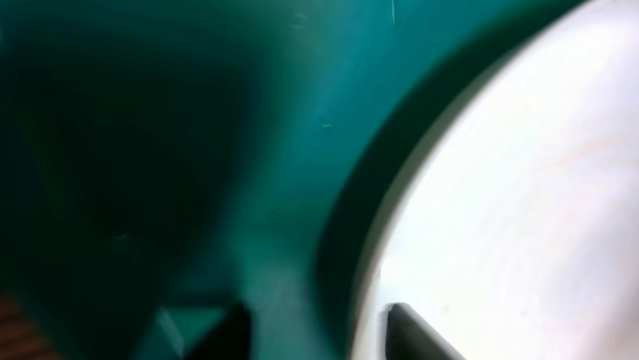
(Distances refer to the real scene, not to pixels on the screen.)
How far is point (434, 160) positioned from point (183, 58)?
0.211 feet

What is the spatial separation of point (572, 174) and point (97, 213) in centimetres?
12.9

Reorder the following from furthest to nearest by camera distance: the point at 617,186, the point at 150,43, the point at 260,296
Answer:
the point at 617,186
the point at 260,296
the point at 150,43

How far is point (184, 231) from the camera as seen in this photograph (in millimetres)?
89

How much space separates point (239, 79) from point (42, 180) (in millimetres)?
46

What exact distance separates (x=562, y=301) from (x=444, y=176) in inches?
2.89

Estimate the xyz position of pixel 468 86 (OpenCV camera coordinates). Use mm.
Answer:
(37, -23, 94)

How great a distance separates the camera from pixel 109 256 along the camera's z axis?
0.283ft

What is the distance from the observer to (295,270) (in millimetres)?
97

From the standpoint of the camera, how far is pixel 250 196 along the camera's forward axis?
0.288ft

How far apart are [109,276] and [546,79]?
0.397ft

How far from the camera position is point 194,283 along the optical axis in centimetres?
9.4

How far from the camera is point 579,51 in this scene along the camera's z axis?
0.330 ft

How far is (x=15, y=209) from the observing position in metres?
0.078

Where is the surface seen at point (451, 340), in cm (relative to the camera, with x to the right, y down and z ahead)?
(4.2, 5.1, 11.9)

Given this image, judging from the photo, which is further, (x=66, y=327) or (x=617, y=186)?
(x=617, y=186)

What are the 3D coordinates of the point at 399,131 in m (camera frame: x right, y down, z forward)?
(0.020, -0.012, 0.093)

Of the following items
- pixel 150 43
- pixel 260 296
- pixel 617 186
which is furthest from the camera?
pixel 617 186

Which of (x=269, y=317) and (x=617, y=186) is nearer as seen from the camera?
(x=269, y=317)

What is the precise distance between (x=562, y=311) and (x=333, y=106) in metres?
0.113

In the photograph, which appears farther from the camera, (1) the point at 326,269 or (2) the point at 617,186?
(2) the point at 617,186

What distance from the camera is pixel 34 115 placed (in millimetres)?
74

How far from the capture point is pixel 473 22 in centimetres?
9.0
